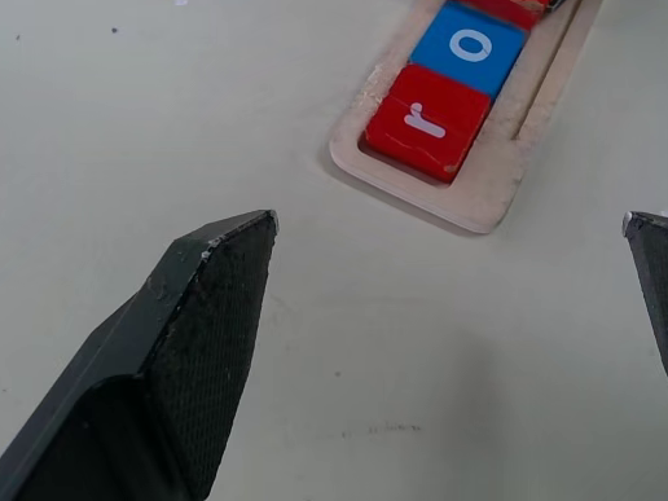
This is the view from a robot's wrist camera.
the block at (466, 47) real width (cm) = 3.1
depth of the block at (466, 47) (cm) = 17.3
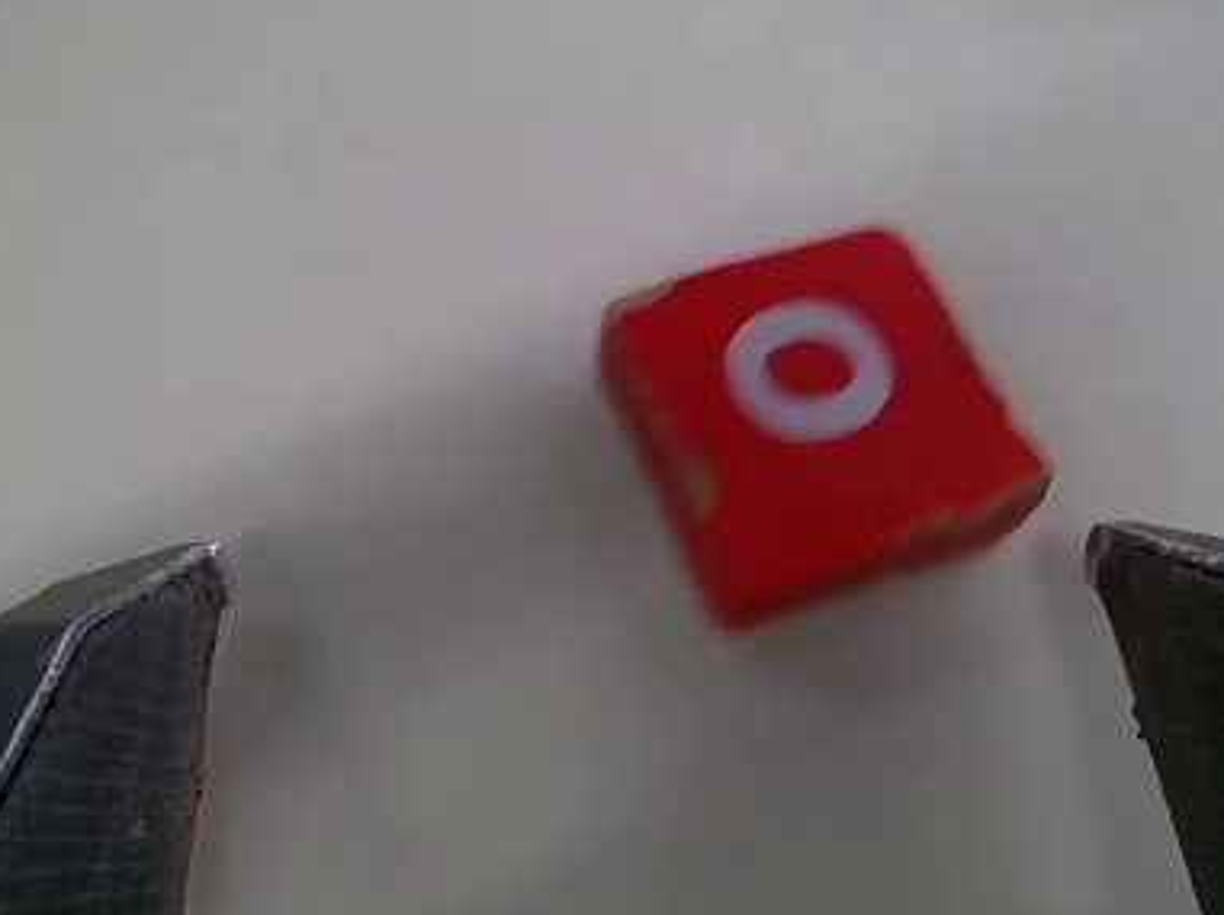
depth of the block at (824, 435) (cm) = 11.0
